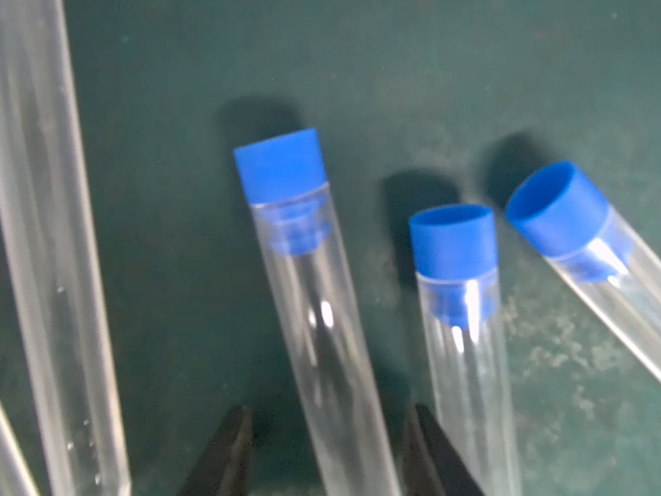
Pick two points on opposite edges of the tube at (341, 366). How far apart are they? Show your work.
Actual size ≈ 1.6 cm
Edges: (294, 378), (369, 359)
Size in the image = √((369 - 294)² + (378 - 359)²) = 77 px
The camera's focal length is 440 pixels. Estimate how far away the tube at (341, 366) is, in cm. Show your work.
Distance from the camera = focal length · actual size / size in the image = 440 · 1.6 / 77 = 9.1 cm
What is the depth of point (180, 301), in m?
0.09
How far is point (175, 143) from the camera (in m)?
0.08
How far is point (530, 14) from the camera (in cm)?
8.4
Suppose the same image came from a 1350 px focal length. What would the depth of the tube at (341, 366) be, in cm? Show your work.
Distance from the camera = focal length · actual size / size in the image = 1350 · 1.6 / 77 = 28.1 cm
